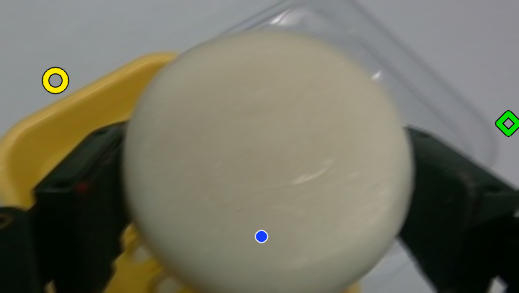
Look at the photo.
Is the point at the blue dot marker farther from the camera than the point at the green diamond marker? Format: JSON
{"estimate": false}

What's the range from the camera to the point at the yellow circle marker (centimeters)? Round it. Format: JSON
{"estimate_cm": 18}

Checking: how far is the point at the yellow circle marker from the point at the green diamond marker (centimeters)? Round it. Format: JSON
{"estimate_cm": 24}

